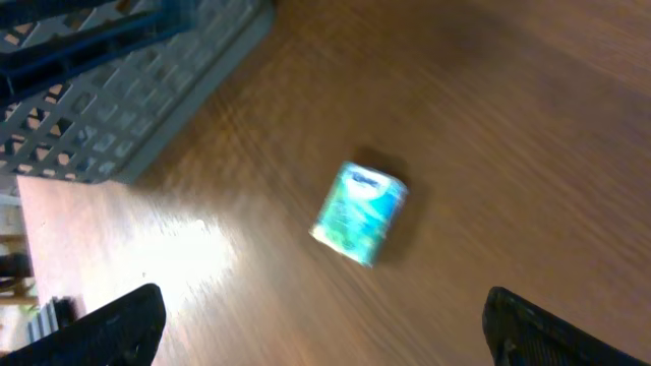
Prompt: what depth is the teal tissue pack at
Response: 27.9cm.

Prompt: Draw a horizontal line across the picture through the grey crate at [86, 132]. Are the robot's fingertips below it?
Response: Yes.

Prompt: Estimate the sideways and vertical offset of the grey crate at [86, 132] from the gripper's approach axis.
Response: Left by 25.5cm, down by 2.7cm.

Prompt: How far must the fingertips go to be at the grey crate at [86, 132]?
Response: 37.1cm.

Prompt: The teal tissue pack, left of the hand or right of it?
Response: Right.

